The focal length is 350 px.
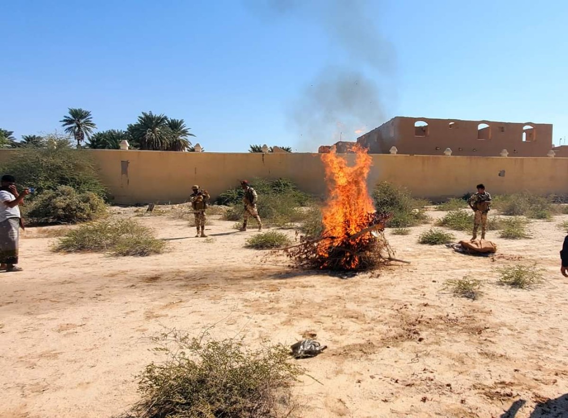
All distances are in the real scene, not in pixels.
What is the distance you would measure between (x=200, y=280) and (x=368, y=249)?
3.10 meters

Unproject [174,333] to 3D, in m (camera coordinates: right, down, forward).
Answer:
(-1.19, 1.36, 3.76)

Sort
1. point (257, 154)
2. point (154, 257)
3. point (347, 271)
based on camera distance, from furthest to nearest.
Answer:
point (257, 154), point (154, 257), point (347, 271)

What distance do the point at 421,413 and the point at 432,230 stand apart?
26.0ft

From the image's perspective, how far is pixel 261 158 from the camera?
20031 mm

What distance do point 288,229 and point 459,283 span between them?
6503 millimetres

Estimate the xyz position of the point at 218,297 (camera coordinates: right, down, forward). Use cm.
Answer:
(-93, 126, 490)

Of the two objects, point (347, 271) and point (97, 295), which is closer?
point (97, 295)

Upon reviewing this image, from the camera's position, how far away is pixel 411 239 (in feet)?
31.6

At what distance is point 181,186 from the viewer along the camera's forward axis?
19.0 metres

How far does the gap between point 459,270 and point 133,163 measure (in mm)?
17088

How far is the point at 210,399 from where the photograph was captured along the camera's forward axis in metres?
2.35

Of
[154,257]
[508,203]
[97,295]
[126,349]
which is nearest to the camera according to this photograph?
[126,349]

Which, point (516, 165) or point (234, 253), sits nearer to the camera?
point (234, 253)

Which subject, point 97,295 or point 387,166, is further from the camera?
point 387,166

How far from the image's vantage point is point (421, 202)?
17.0 meters

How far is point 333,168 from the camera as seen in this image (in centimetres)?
700

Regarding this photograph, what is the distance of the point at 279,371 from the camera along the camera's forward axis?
2875mm

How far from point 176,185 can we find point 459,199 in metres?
16.4

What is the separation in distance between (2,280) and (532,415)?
7.22 m

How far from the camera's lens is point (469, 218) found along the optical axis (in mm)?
11672

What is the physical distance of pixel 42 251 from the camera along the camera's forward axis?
8.13 metres

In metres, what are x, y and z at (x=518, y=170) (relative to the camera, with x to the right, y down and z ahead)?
(15.15, -2.51, 22.36)
